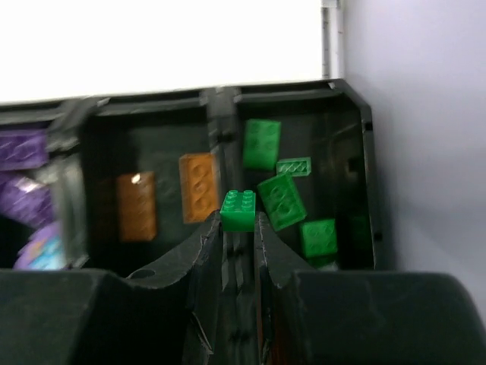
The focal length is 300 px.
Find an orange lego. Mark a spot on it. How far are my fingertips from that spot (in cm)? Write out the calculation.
Where the fingertips would meet: pixel (238, 218), depth ≈ 14.9 cm
Orange lego: pixel (135, 188), depth ≈ 28.9 cm
Ahead = object depth - fingertip depth = 28.9 - 14.9 = 14.0 cm
Right of the fingertips ≈ -10.5 cm
Down from the fingertips ≈ -1.1 cm
Total distance = √(ahead² + right² + down²) = √(14.0² + (-10.5)² + (-1.1)²) = 17.5 cm
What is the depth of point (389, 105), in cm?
27.2
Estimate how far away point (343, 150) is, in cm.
28.4
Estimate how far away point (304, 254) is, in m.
0.294
